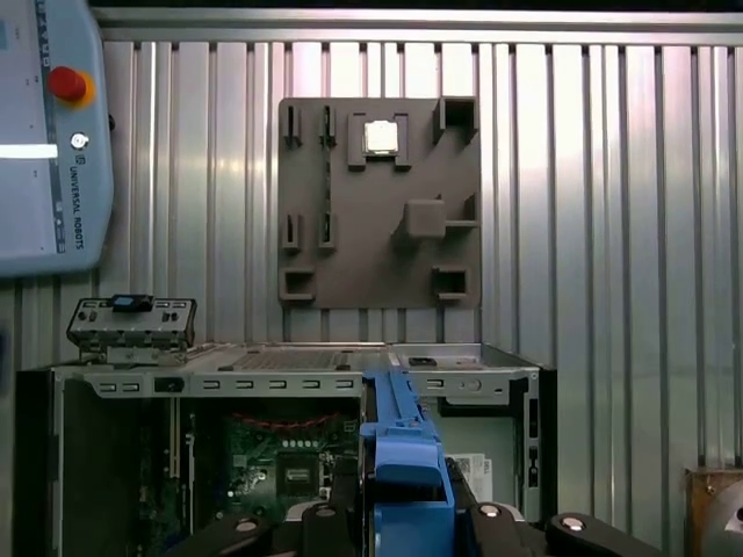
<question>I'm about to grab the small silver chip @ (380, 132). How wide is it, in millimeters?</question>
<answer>About 34 mm across.</answer>
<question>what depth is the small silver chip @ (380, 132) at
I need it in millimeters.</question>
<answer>It's 459 mm away.</answer>
